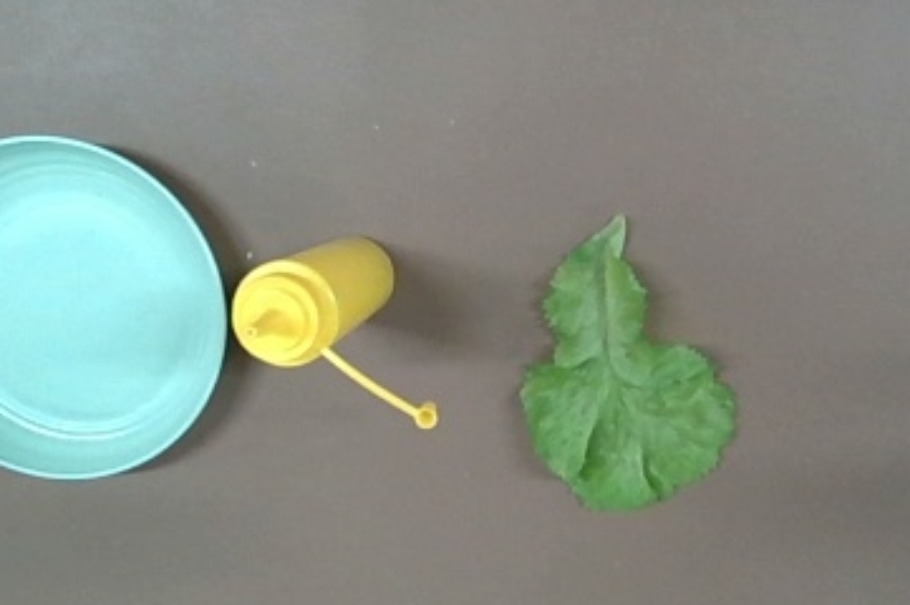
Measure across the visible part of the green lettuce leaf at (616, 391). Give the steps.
Real size ≈ 14.2 cm
Edge pixels: (550, 285), (676, 489)
Size in pixels = √((676 - 550)² + (489 - 285)²) = 240 px
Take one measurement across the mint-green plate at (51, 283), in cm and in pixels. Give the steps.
Real size ≈ 19.7 cm
Edge pixels: (54, 137), (54, 477)
Size in pixels = 477 - 137 = 340 px
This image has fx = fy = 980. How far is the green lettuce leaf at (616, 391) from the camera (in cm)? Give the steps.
Distance from the camera = focal length · real size / size in pixels = 980 · 14.2 / 240 = 58.0 cm
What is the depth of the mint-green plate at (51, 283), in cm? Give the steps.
Distance from the camera = focal length · real size / size in pixels = 980 · 19.7 / 340 = 56.8 cm
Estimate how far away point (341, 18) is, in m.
0.540
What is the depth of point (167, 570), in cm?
60.1
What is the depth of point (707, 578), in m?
0.592
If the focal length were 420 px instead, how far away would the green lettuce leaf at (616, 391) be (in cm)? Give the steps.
Distance from the camera = focal length · real size / size in pixels = 420 · 14.2 / 240 = 24.9 cm
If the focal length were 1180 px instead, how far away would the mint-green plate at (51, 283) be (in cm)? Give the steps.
Distance from the camera = focal length · real size / size in pixels = 1180 · 19.7 / 340 = 68.4 cm
